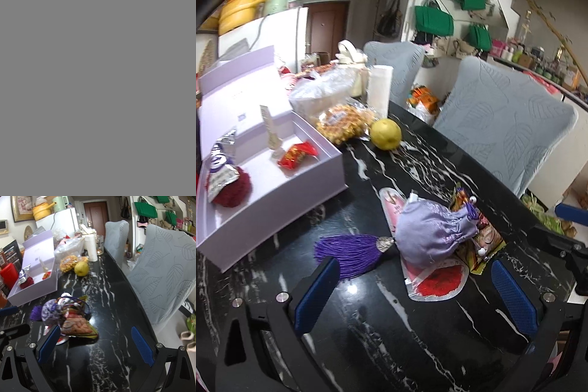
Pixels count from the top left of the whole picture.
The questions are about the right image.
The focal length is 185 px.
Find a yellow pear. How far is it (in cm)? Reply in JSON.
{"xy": [385, 134], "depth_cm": 28.0}
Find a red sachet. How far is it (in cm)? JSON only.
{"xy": [297, 154], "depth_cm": 23.8}
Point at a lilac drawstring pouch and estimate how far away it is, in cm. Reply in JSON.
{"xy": [433, 229], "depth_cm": 14.9}
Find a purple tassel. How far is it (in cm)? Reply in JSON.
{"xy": [352, 254], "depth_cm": 18.0}
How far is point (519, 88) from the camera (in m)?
0.434
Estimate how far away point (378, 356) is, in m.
0.123
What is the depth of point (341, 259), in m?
0.175
